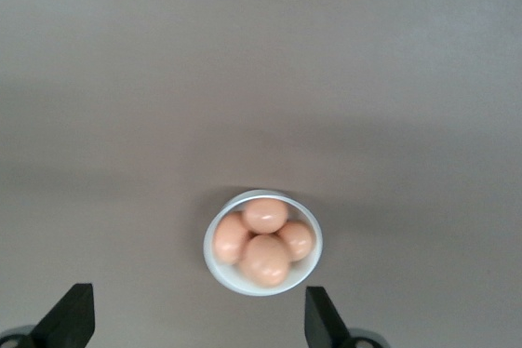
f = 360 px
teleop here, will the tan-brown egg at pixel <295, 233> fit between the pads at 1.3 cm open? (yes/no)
No
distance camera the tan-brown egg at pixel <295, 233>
I'd estimate 37.3 cm.
